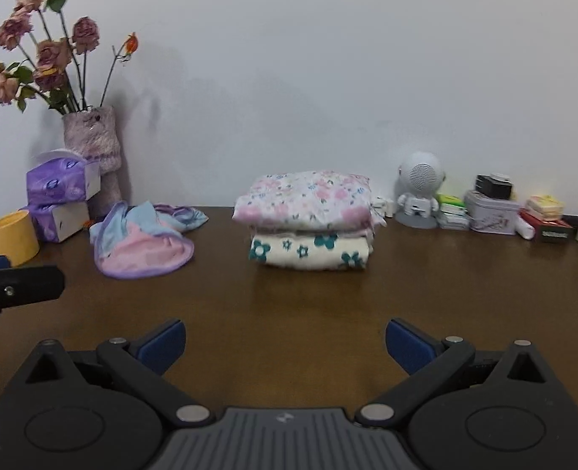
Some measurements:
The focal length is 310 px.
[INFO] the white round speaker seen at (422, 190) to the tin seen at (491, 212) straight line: 143 millimeters
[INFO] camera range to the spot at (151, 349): 95 millimeters
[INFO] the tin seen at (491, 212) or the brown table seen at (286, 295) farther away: the tin
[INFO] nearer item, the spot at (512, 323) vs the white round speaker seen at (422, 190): the spot at (512, 323)
